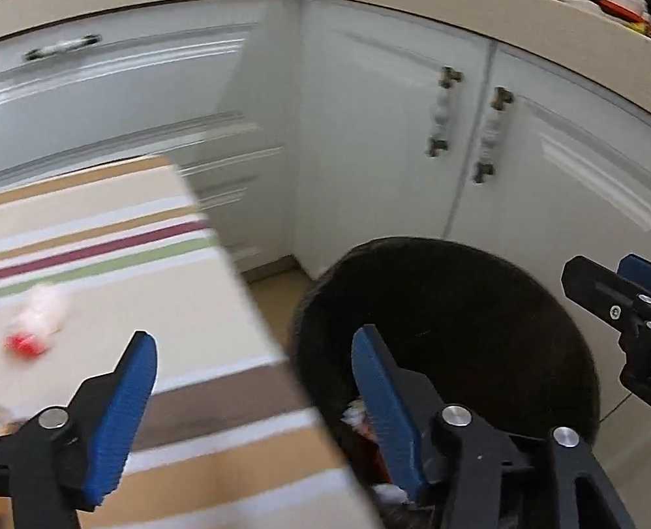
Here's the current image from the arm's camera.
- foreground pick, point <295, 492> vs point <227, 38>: Point <295, 492>
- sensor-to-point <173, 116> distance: 619 millimeters
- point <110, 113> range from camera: 547 millimeters
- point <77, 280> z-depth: 212 millimeters
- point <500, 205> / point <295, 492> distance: 417 millimeters
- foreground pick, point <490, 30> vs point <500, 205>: Point <490, 30>
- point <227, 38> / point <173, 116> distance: 166 millimeters
